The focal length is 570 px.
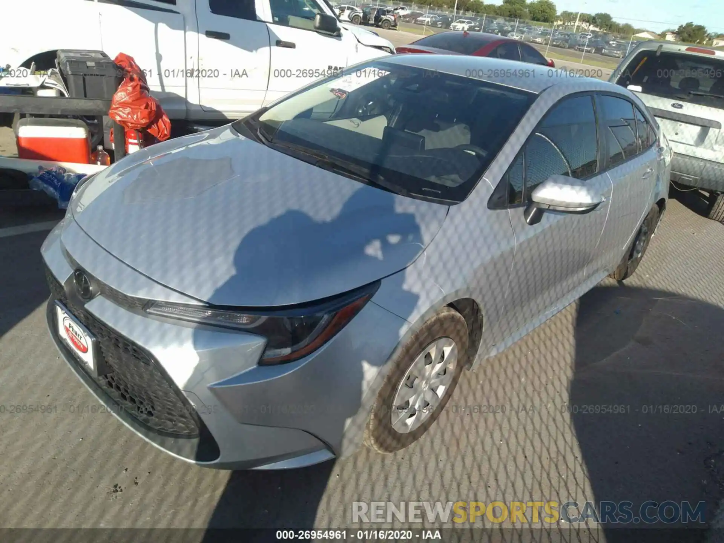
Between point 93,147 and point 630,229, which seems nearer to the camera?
point 630,229

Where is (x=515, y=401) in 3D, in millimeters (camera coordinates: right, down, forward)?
(845, 718, 3152)

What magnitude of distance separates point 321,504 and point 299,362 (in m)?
0.77

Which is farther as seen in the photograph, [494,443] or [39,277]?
[39,277]

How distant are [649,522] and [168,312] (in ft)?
7.40

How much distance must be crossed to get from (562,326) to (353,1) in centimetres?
4371

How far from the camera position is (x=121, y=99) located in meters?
4.38

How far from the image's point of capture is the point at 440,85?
10.5 feet

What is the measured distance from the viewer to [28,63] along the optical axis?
493 centimetres

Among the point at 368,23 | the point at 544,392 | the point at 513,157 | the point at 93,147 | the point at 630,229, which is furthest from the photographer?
the point at 368,23

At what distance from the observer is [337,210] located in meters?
2.41

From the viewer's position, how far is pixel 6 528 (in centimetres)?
211

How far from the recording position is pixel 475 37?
10133 mm

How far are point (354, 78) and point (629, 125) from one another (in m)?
1.94

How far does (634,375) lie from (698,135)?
3840mm

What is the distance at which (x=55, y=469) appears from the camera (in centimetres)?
237

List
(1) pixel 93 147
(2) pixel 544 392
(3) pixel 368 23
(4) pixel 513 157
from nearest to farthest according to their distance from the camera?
1. (4) pixel 513 157
2. (2) pixel 544 392
3. (1) pixel 93 147
4. (3) pixel 368 23

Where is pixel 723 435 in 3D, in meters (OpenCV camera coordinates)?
(2.01, 0.91, 3.18)

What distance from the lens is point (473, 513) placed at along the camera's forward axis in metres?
2.46

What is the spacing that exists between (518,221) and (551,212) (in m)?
0.25

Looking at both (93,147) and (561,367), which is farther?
(93,147)

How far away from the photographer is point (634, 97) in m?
4.21

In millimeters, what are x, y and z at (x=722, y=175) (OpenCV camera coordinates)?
(3811, -1019, 6051)
